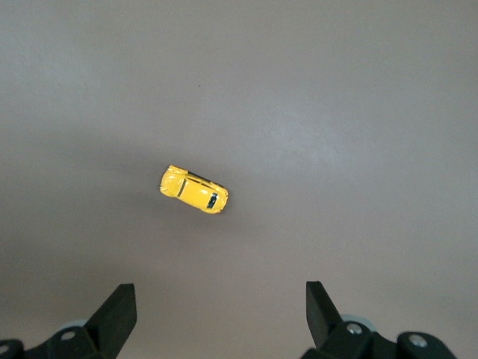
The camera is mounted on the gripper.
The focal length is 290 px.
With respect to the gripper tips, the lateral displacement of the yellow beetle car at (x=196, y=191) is 2 in left.
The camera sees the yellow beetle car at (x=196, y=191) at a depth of 17 in.
